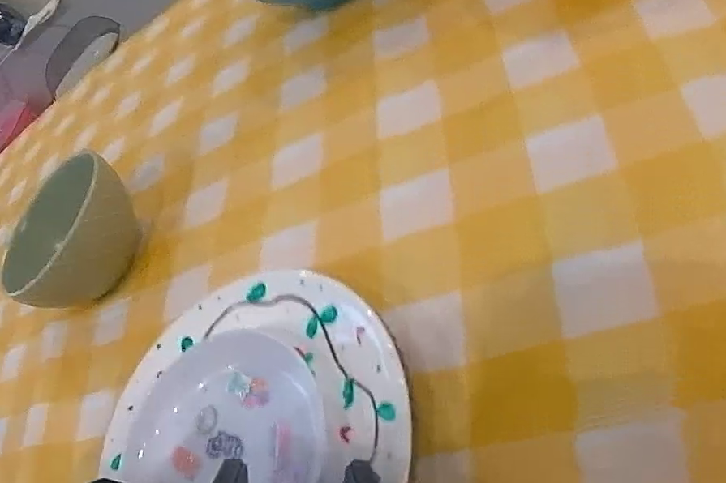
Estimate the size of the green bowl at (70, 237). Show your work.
Real span ≈ 8.3 cm
Edges: (37, 307), (117, 172)
Span in the image = √((117 - 37)² + (307 - 172)²) = 157 px
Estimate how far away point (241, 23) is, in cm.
39.5
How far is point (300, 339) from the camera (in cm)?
21.0
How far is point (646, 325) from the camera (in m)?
0.15
